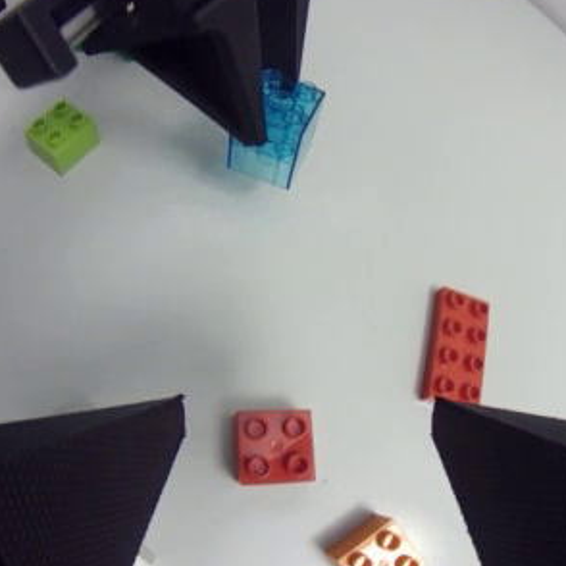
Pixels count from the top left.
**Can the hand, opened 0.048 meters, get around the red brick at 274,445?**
Yes.

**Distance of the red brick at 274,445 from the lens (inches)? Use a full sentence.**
Looking through the camera, the red brick at 274,445 is about 6.8 inches away.

